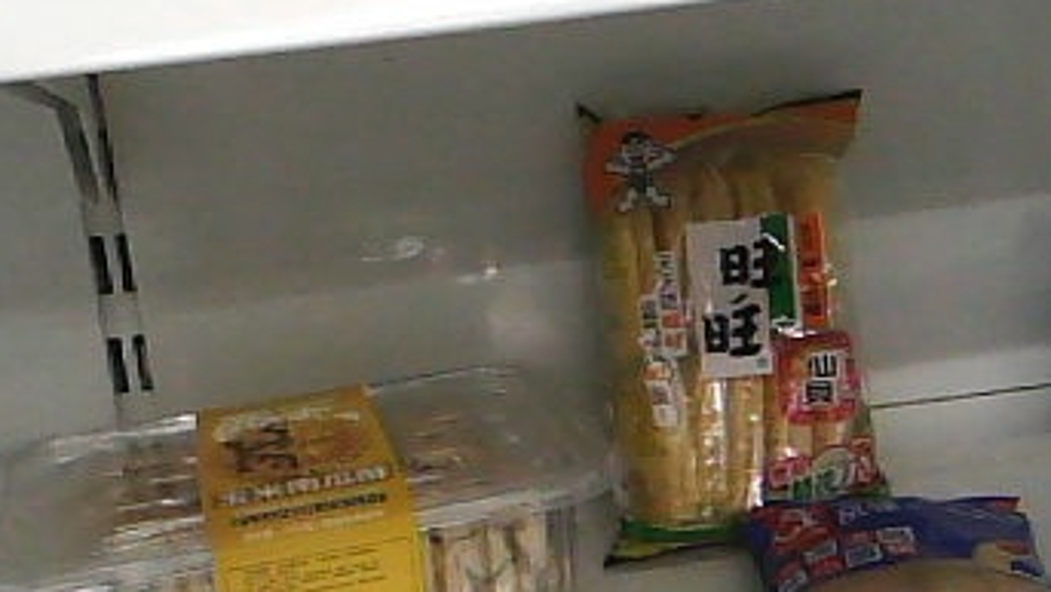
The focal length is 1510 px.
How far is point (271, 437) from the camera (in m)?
0.599
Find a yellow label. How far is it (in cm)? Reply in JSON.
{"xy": [311, 522], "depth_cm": 52.4}
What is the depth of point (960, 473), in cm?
74.1
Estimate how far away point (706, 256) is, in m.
0.677
